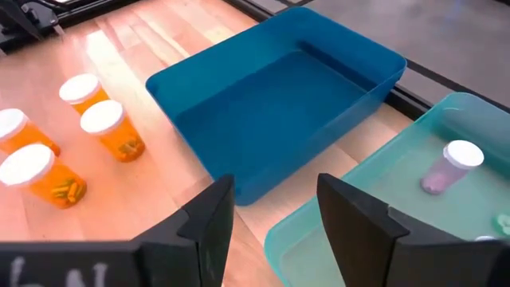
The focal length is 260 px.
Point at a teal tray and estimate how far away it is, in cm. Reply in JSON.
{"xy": [463, 118], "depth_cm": 27.0}
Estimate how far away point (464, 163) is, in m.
0.218
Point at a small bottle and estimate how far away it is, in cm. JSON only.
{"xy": [460, 159], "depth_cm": 22.0}
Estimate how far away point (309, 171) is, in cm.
29.1
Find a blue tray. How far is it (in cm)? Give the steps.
Position in the image: (260, 100)
Opposite edges: (192, 147), (348, 29)
Size in the image = √((348 − 192)² + (147 − 29)²) = 196 px
Physical size ≈ 25.1 cm
Depth = focal length × physical size / size in the image = 260 × 25.1 / 196 = 33.3 cm
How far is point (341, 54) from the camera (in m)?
0.362
